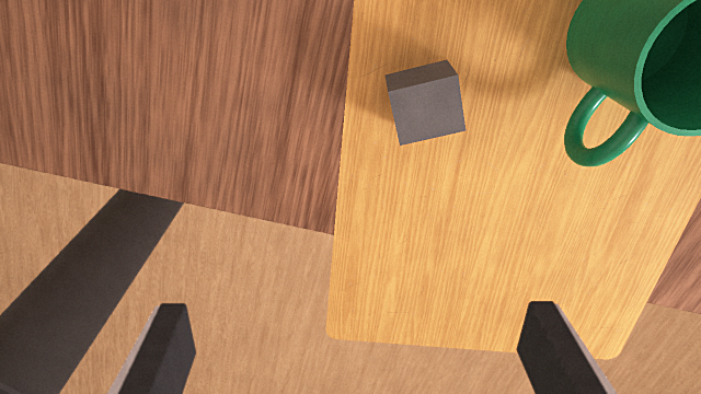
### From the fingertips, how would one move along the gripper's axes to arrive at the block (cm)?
right by 4.2, up by 2.1 and forward by 14.4

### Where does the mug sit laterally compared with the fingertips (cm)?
right by 12.4

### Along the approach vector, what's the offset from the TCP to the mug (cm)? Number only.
11.6

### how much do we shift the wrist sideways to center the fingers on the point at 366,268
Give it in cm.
right by 1.4

